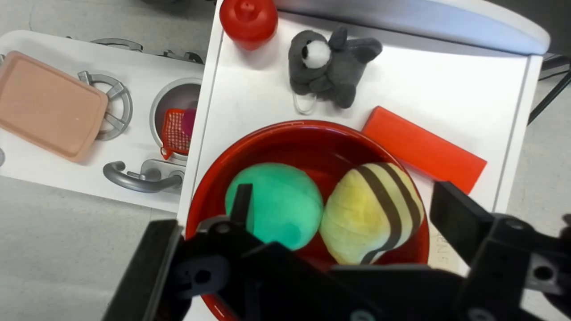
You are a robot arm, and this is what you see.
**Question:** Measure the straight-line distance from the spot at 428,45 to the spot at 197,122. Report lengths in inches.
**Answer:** They're about 7.6 inches apart.

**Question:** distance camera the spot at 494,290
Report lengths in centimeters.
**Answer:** It's about 7.6 centimeters away.

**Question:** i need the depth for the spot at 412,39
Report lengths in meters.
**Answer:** Around 0.260 meters.

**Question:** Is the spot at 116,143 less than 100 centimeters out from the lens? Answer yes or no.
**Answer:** yes

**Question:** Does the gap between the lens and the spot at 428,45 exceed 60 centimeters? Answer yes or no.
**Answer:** no

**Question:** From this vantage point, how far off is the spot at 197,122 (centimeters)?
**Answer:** Looks like 26.5 centimeters.

